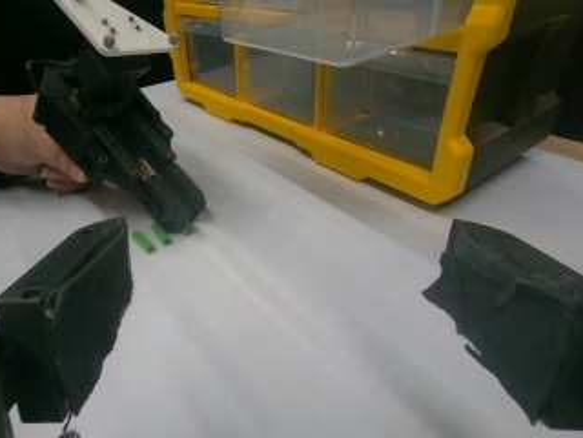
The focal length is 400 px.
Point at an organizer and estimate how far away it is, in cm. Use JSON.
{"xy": [414, 106], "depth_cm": 27.6}
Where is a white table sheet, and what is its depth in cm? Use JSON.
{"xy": [286, 340], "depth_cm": 20.2}
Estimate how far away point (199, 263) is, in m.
0.257
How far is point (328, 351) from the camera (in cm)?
19.4
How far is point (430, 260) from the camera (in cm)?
24.3
